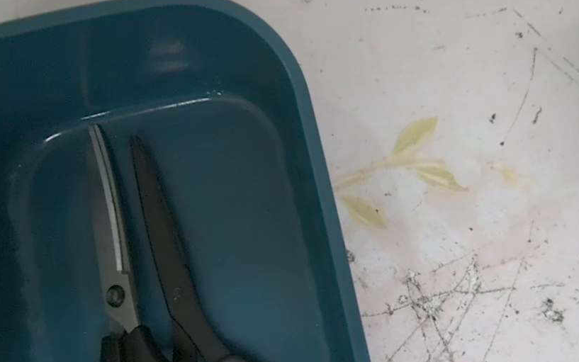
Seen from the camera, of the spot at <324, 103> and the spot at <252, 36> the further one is the spot at <324, 103>.
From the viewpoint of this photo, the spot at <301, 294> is two hundred thirty-nine millimetres away.
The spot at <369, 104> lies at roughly two hundred fifty-four millimetres from the camera.
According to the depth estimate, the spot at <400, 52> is two hundred fifty-seven millimetres from the camera.
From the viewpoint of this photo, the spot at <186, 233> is two hundred fifty-four millimetres away.
